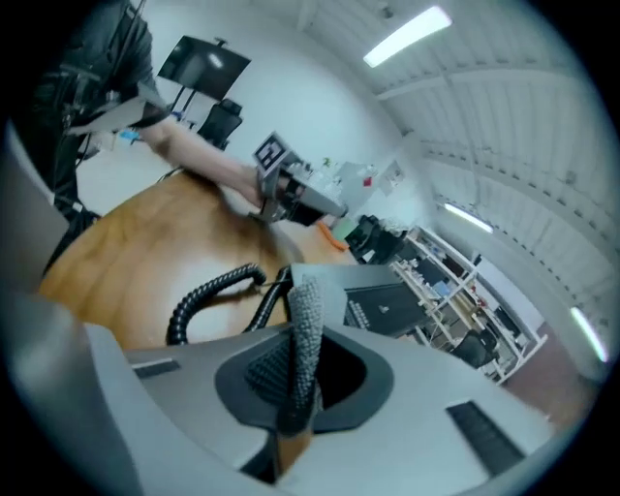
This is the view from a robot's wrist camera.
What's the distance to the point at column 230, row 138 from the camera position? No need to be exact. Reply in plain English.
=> Estimated at 178 centimetres.
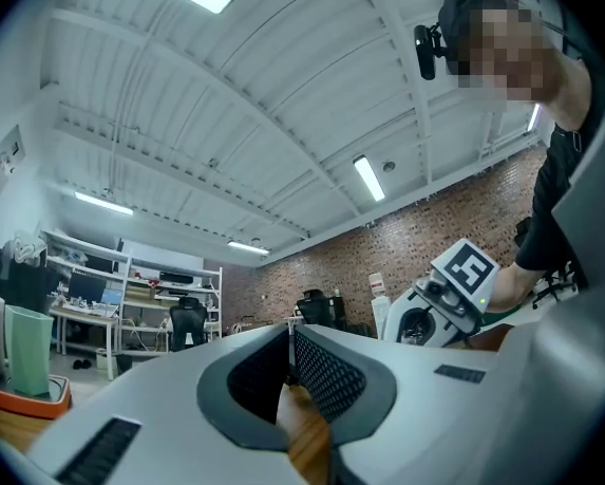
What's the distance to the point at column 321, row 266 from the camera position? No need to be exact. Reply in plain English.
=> Estimated at 408 centimetres.
